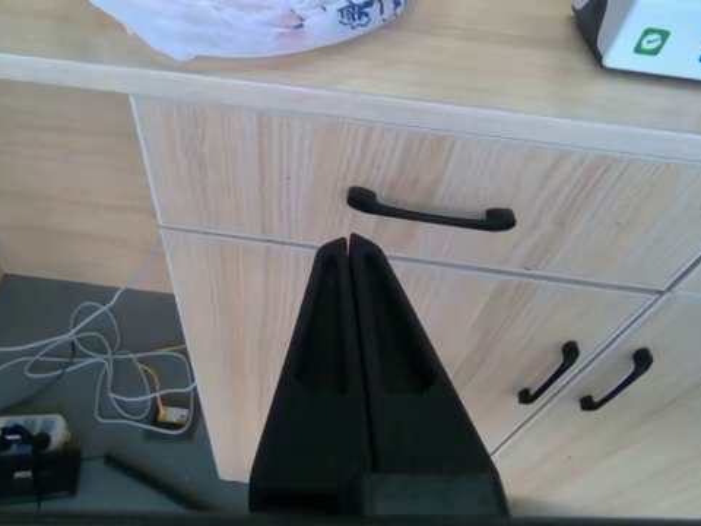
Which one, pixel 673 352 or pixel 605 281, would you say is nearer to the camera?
pixel 605 281

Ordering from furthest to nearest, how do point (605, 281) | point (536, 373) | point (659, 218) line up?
1. point (536, 373)
2. point (605, 281)
3. point (659, 218)

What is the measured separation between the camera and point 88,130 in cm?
91.7

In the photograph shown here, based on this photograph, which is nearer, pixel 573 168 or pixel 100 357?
pixel 573 168

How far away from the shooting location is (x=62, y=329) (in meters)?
1.193

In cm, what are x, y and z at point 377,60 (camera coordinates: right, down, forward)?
(1.9, -13.9, 33.8)

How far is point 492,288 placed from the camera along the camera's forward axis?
1.422 feet

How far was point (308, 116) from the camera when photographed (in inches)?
12.20

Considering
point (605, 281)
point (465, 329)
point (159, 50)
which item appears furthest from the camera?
point (465, 329)

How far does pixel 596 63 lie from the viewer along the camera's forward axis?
14.16 inches

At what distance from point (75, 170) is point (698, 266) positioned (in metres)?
1.062

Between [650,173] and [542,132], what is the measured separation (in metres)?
0.083

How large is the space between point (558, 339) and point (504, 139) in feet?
0.834

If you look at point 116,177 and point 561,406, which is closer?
point 561,406

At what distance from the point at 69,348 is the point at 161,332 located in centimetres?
22.6

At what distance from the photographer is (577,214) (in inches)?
14.27

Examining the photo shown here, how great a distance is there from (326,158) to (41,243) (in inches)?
44.86

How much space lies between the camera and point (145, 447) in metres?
1.046

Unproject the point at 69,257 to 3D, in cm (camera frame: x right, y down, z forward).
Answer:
(-73.6, -1.3, 121.3)

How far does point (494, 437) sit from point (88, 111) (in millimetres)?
899

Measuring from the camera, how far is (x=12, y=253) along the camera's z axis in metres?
1.213

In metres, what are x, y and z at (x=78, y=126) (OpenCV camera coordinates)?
(-0.533, -0.268, 0.913)

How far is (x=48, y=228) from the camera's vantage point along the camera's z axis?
113.5 cm
